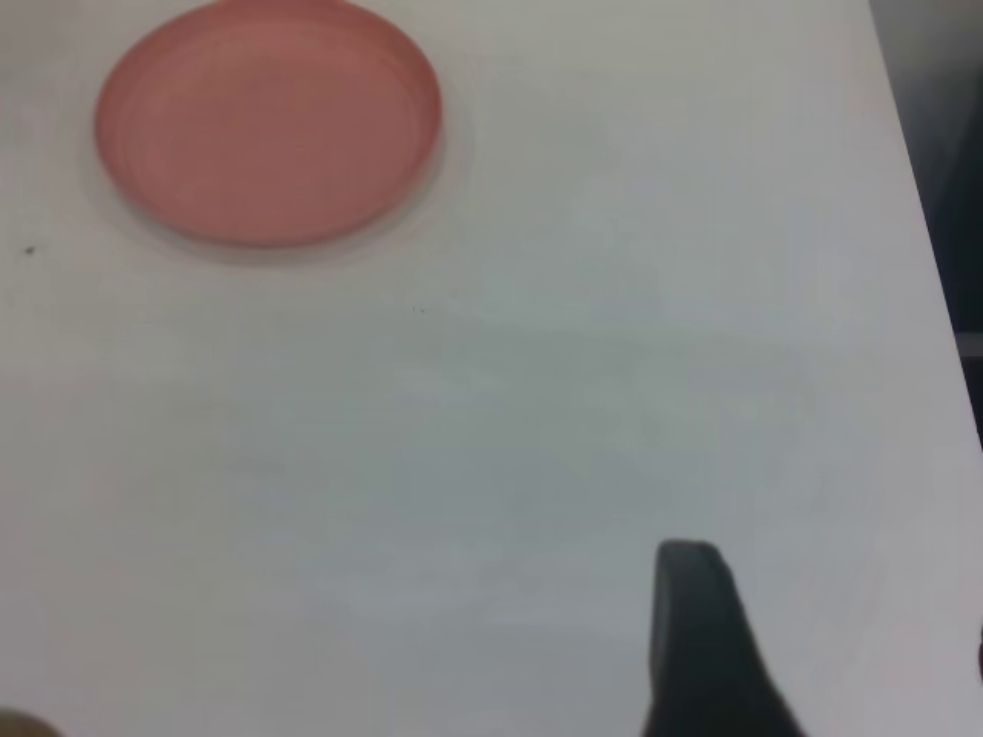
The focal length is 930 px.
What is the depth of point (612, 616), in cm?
43.0
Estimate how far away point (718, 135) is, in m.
0.587
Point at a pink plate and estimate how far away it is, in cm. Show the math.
Position in the image: (261, 122)
Edge pixels: (95, 122), (440, 122)
Size in pixels = 440 - 95 = 345 px
Real size: about 20.3 cm
Distance from the camera = focal length * real size / size in pixels = 930 * 20.3 / 345 = 54.7 cm
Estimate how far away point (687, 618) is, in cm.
10.1
